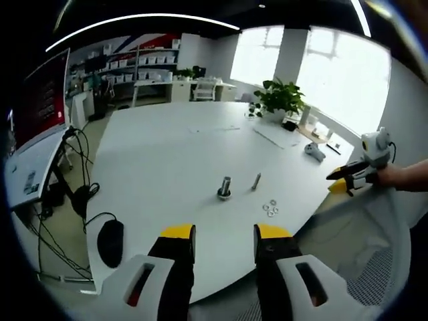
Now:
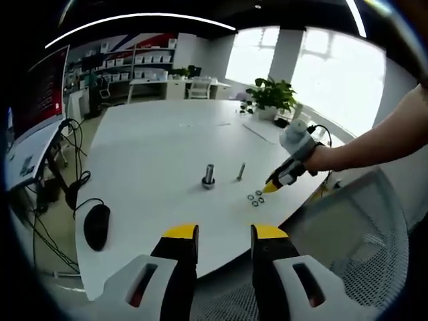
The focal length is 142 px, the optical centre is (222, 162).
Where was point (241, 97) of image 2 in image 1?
[246, 98]
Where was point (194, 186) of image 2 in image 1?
[209, 198]
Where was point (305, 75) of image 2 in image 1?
[310, 75]
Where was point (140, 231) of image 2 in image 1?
hidden
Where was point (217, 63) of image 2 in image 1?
[221, 63]
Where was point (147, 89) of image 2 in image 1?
[152, 90]
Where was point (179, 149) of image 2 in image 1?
[190, 157]
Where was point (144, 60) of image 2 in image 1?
[148, 61]
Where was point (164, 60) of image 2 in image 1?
[168, 61]
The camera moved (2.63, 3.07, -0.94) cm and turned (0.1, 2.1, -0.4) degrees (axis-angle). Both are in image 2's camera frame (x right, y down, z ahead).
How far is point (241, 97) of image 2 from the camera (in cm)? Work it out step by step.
In image 1: (246, 98)
Lens distortion: too large to triangulate
Depth by eye ≈ 352.2 cm
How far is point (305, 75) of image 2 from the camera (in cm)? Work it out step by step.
In image 1: (310, 75)
Lens distortion: too large to triangulate
Depth by eye ≈ 200.5 cm
